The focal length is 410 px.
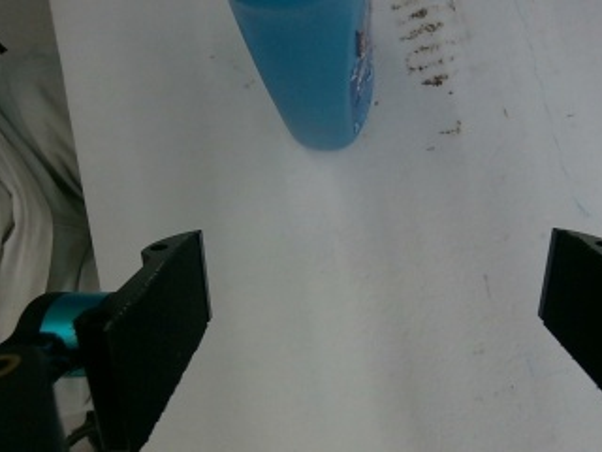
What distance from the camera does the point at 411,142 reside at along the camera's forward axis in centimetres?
25.2

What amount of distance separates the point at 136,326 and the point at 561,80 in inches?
10.89

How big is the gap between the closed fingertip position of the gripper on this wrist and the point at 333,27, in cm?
6.9

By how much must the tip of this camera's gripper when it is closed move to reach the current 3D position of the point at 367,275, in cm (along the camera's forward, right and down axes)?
(13.8, 2.4, 2.4)

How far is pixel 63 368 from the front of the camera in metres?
0.07

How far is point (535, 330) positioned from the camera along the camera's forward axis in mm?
233

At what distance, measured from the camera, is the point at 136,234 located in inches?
10.74

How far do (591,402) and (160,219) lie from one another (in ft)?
0.93

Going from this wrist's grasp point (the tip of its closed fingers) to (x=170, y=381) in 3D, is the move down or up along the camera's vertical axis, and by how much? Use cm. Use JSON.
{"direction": "down", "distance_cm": 2.5}

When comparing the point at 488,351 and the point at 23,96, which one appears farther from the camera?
the point at 23,96

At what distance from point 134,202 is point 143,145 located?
38mm

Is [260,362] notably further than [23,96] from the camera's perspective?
No

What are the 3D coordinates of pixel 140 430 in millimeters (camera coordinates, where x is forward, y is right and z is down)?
(71, -27, 35)

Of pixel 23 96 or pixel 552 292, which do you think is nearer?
pixel 552 292

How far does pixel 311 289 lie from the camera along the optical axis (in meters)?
0.25

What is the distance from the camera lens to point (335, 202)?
0.839 ft

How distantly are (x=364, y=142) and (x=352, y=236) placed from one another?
6.0 centimetres

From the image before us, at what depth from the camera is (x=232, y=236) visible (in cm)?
26.4

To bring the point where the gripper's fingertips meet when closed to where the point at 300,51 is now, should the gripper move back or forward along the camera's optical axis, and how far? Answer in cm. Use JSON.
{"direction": "forward", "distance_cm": 2.1}

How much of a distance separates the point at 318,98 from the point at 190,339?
11.2 cm

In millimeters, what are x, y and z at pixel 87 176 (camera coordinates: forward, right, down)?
(281, -141, -33)

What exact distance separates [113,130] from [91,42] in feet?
0.21

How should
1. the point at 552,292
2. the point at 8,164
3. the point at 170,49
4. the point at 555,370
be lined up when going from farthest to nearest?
the point at 8,164, the point at 170,49, the point at 555,370, the point at 552,292

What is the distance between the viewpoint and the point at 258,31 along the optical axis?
0.408ft

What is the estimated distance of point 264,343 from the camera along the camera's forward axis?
0.26m

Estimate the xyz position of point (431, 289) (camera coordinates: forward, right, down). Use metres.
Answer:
(0.243, 0.080, 0.038)

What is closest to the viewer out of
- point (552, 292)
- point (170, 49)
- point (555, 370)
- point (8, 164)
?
point (552, 292)
